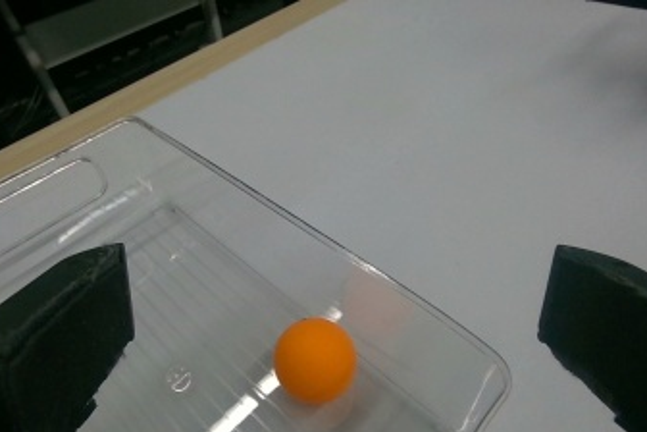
For the orange ball versus the tray @ (237, 272) in the camera frame, the vertical direction is down.
Pushing the tray @ (237, 272) to the orange ball moves it, in depth from the camera, closer
